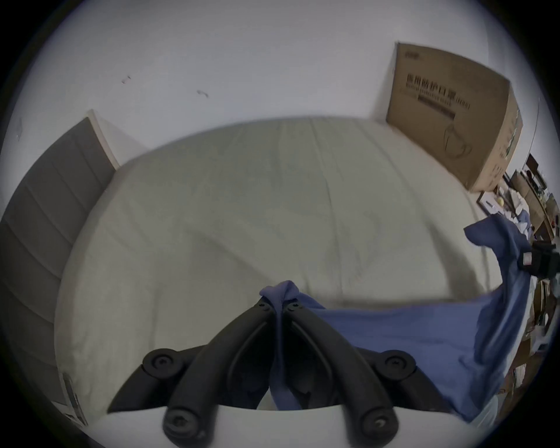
Between the spot at column 281, row 204 and the spot at column 186, row 162, the more distant from the lens is the spot at column 186, row 162.
As far as I can tell, the spot at column 245, row 187 is 32cm from the camera.
Of the spot at column 403, row 122 and the spot at column 232, row 86, the one sitting further away is the spot at column 403, row 122.
